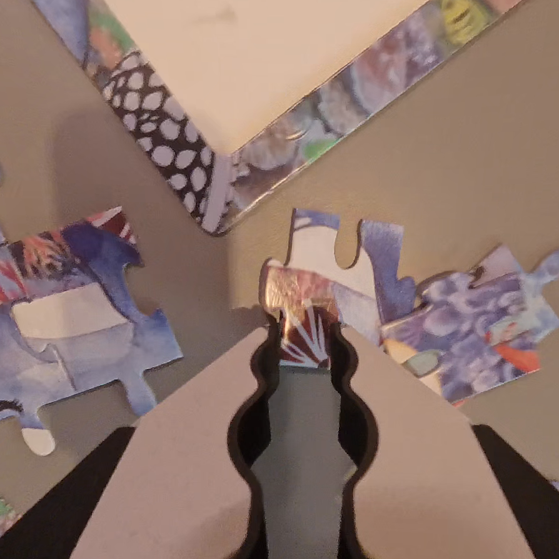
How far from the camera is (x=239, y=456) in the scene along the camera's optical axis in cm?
8.4

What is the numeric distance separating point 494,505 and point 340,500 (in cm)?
10.2

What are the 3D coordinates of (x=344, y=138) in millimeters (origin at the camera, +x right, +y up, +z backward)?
(20, 38, -156)

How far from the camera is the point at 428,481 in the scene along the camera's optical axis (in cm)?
7.6

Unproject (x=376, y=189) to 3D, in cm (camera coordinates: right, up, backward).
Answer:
(3.0, 2.4, -15.7)

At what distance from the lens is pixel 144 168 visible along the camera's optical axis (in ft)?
0.507

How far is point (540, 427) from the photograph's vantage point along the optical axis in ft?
0.536

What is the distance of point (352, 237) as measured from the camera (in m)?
0.158

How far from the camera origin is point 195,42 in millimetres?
153

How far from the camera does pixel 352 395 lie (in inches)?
3.93

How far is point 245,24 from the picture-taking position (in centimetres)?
15.4

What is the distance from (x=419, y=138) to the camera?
15.7 centimetres

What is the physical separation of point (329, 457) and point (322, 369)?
31 millimetres

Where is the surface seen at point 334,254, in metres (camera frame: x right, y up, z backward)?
(0.018, 0.006, -0.158)
